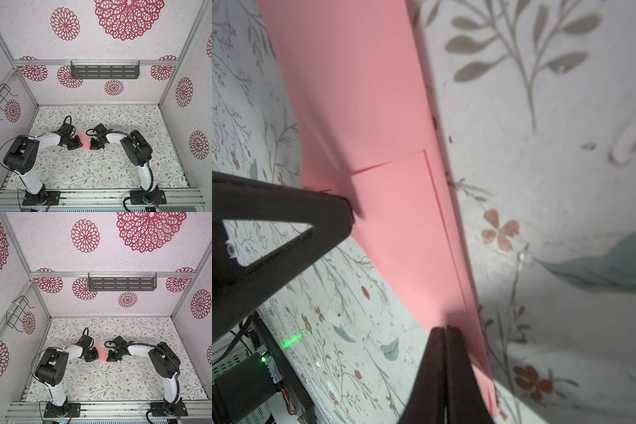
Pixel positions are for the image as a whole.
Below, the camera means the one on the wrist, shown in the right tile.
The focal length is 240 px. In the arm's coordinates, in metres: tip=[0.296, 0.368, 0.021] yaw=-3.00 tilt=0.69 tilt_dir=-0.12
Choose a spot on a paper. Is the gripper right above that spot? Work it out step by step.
Paper: pixel (388, 220)
Spot straight below the gripper: (451, 334)
Gap right in the picture ≈ -0.030 m
Gap up in the picture ≈ 0.042 m
Picture right, in the arm's axes = (cos(yaw), sin(yaw)) = (cos(-3.00), sin(-3.00)) = (-0.990, -0.141)
Picture up, in the arm's axes = (-sin(yaw), cos(yaw)) = (0.141, -0.990)
Move = gap right × picture right + gap up × picture up = -0.030 × (-0.990, -0.141) + 0.042 × (0.141, -0.990) = (0.036, -0.037) m
Goal = tip + move = (0.296, 0.368) + (0.036, -0.037) = (0.332, 0.331) m
Distance to move = √(0.036² + (-0.037)²) = 0.052 m
Lined up (within 0.02 m)? 0.052 ≥ 0.02, so no
